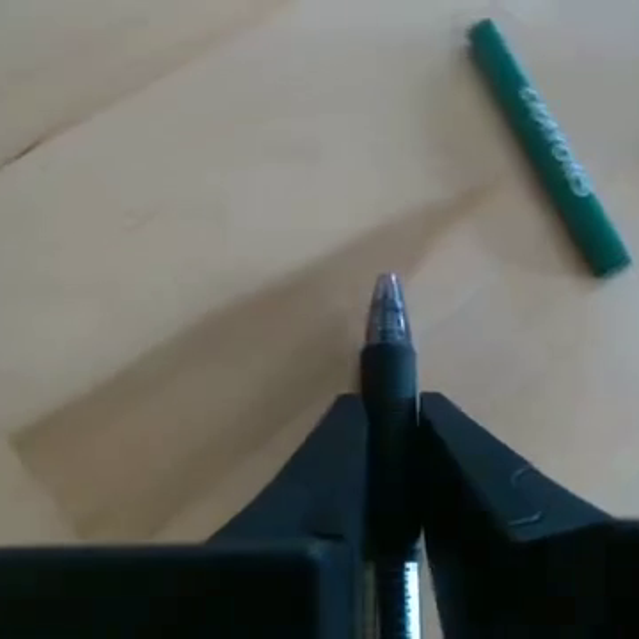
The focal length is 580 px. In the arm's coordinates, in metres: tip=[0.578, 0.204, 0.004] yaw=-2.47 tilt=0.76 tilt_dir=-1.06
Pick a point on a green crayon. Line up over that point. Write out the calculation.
Green crayon: pixel (549, 146)
Where the gripper would land: (384, 422)
Gap right in the picture ≈ 0.028 m
Gap up in the picture ≈ 0.050 m
Picture right, in the arm's axes = (cos(yaw), sin(yaw)) = (cos(-2.47), sin(-2.47)) = (-0.783, -0.622)
Picture up, in the arm's axes = (-sin(yaw), cos(yaw)) = (0.622, -0.783)
Move = gap right * picture right + gap up * picture up = 0.028 * (-0.783, -0.622) + 0.050 * (0.622, -0.783) = (0.009, -0.057) m
New position = tip + move = (0.578, 0.204) + (0.009, -0.057) = (0.587, 0.147) m
Distance to move = sqrt(0.009^2 + (-0.057)^2) = 0.058 m
Lined up already (within 0.02 m)? 0.058 >= 0.02, so no
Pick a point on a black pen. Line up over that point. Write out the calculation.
Black pen: pixel (389, 362)
Where the gripper would land: (384, 422)
Gap right in the picture ≈ -0.006 m
Gap up in the picture ≈ 0.004 m
Picture right, in the arm's axes = (cos(yaw), sin(yaw)) = (cos(-2.47), sin(-2.47)) = (-0.783, -0.622)
Picture up, in the arm's axes = (-sin(yaw), cos(yaw)) = (0.622, -0.783)
Move = gap right * picture right + gap up * picture up = -0.006 * (-0.783, -0.622) + 0.004 * (0.622, -0.783) = (0.007, 0.001) m
New position = tip + move = (0.578, 0.204) + (0.007, 0.001) = (0.585, 0.205) m
Distance to move = sqrt(0.007^2 + 0.001^2) = 0.007 m
Lined up already (within 0.02 m)? 0.007 < 0.02, so yes
